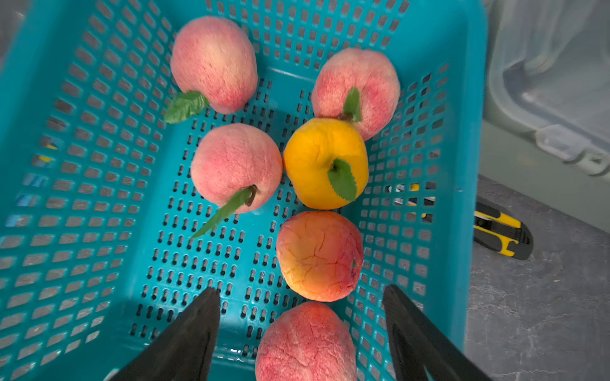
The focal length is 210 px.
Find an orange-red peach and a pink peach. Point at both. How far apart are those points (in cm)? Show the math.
Orange-red peach: at (319, 255), depth ≈ 15.2 cm
Pink peach: at (305, 343), depth ≈ 14.8 cm
Difference across the image ≈ 5.7 cm
Depth difference = 15.2 − 14.8 = 0.4 cm
Straight-line distance = √(difference across the image² + depth difference²) = √(5.7² + 0.4²) = 5.7 cm
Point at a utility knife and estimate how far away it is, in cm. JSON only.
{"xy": [502, 231], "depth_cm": 22.7}
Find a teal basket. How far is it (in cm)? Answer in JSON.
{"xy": [82, 164], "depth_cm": 14.0}
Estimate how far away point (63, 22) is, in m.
0.12
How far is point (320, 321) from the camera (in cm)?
15.9
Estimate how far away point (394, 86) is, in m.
0.18
